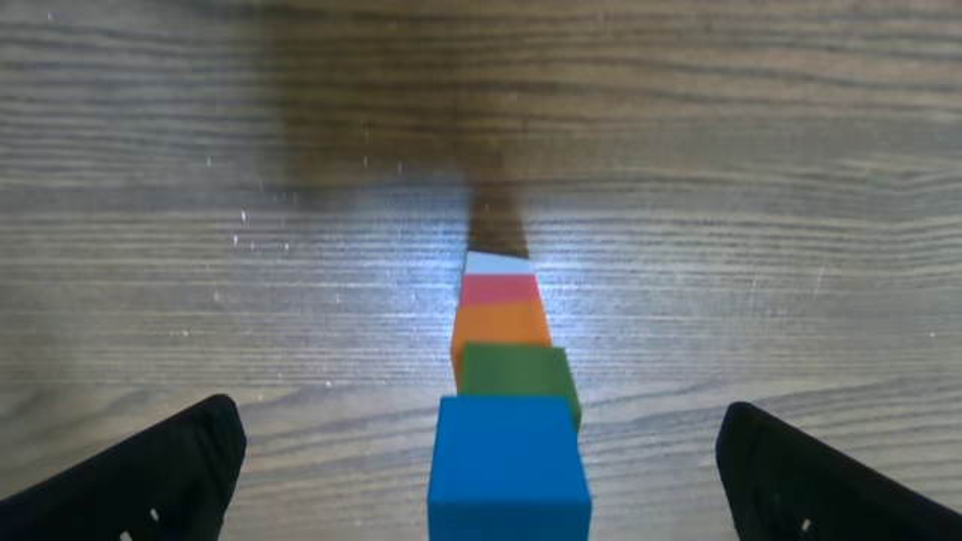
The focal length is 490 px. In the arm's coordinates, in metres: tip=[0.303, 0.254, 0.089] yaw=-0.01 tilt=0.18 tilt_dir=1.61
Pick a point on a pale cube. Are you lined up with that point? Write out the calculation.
Pale cube: pixel (498, 263)
Going straight down, the gripper lands at: (480, 426)
Offset right in the picture: about 0.005 m
Offset up in the picture: about 0.004 m
Picture right, in the arm's axes = (cos(yaw), sin(yaw)) = (cos(-0.01), sin(-0.01)) = (1.000, -0.010)
Picture up, in the arm's axes = (-sin(yaw), cos(yaw)) = (0.010, 1.000)
Move = offset right * picture right + offset up * picture up = 0.005 * (1.000, -0.010) + 0.004 * (0.010, 1.000) = (0.005, 0.004) m
Target = tip + move = (0.303, 0.254) + (0.005, 0.004) = (0.308, 0.258) m
Distance to move = sqrt(0.005^2 + 0.004^2) = 0.006 m
Lined up (within 0.02 m)? 0.006 < 0.02, so yes
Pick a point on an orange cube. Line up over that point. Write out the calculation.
Orange cube: pixel (501, 325)
Going straight down, the gripper lands at: (480, 426)
Offset right in the picture: about 0.005 m
Offset up in the picture: about 0.005 m
Picture right, in the arm's axes = (cos(yaw), sin(yaw)) = (cos(-0.01), sin(-0.01)) = (1.000, -0.010)
Picture up, in the arm's axes = (-sin(yaw), cos(yaw)) = (0.010, 1.000)
Move = offset right * picture right + offset up * picture up = 0.005 * (1.000, -0.010) + 0.005 * (0.010, 1.000) = (0.005, 0.005) m
Target = tip + move = (0.303, 0.254) + (0.005, 0.005) = (0.308, 0.259) m
Distance to move = sqrt(0.005^2 + 0.005^2) = 0.007 m
Lined up before the move (within 0.02 m)? 0.007 < 0.02, so yes
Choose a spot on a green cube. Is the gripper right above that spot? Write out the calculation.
Green cube: pixel (519, 373)
Going straight down, the gripper lands at: (480, 426)
Offset right in the picture: about 0.008 m
Offset up in the picture: about 0.002 m
Picture right, in the arm's axes = (cos(yaw), sin(yaw)) = (cos(-0.01), sin(-0.01)) = (1.000, -0.010)
Picture up, in the arm's axes = (-sin(yaw), cos(yaw)) = (0.010, 1.000)
Move = offset right * picture right + offset up * picture up = 0.008 * (1.000, -0.010) + 0.002 * (0.010, 1.000) = (0.008, 0.002) m
Target = tip + move = (0.303, 0.254) + (0.008, 0.002) = (0.311, 0.256) m
Distance to move = sqrt(0.008^2 + 0.002^2) = 0.008 m
Lined up (within 0.02 m)? 0.008 < 0.02, so yes
